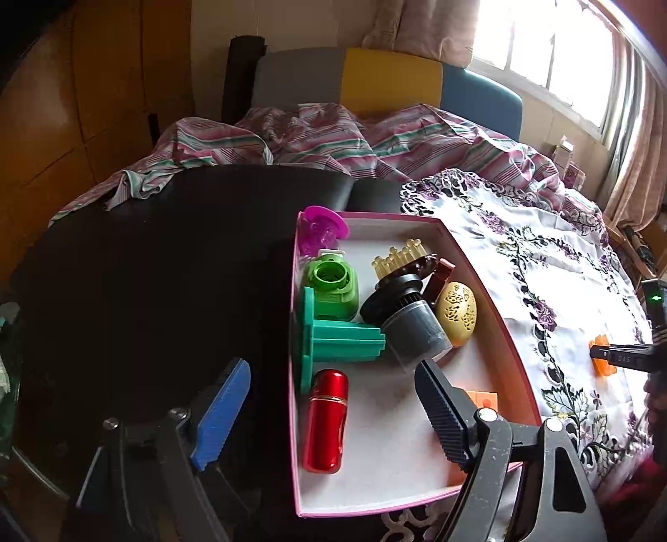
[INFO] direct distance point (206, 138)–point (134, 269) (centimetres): 49
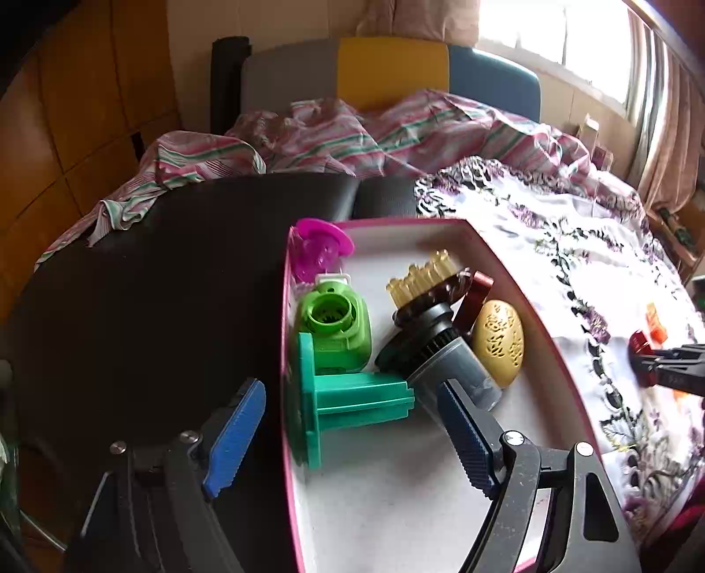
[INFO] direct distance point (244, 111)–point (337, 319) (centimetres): 101
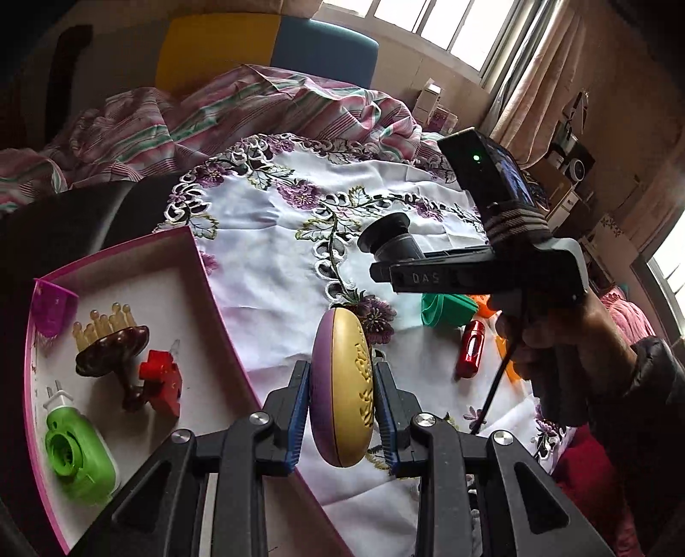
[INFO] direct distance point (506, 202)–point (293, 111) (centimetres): 52
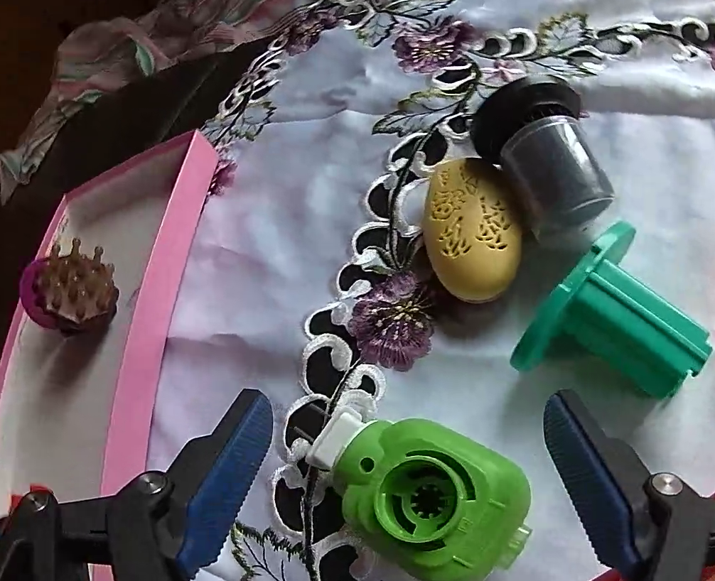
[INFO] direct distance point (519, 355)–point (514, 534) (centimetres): 6
